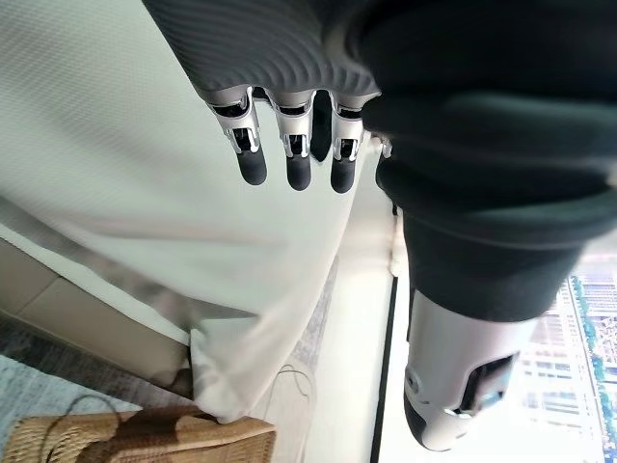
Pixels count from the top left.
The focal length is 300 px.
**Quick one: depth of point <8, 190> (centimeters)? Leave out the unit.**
23.3

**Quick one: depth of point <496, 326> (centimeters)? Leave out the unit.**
5.5

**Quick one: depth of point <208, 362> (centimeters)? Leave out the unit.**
43.0

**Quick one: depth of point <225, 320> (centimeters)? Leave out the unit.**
38.6

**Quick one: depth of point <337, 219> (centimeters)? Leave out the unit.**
45.6

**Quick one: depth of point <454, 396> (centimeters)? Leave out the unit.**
6.9

